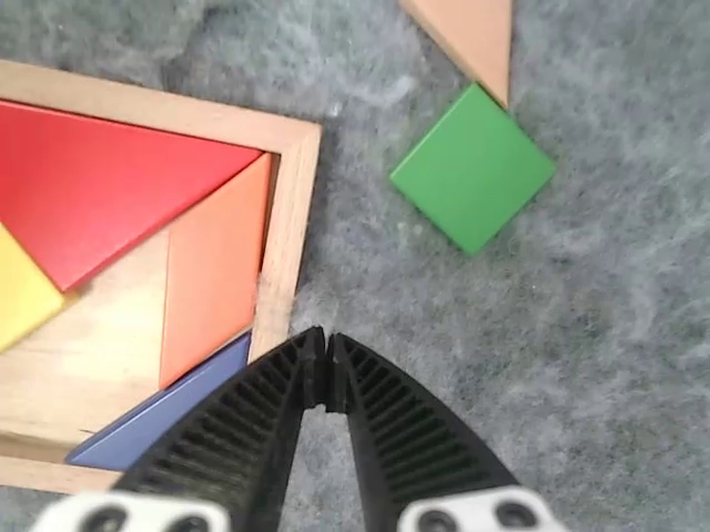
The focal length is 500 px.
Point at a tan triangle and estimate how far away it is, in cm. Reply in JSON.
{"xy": [466, 33], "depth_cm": 13.8}
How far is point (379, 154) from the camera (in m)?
0.151
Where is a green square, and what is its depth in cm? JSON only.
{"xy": [474, 166], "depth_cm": 14.5}
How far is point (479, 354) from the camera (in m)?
0.163
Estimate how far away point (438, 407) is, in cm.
9.9
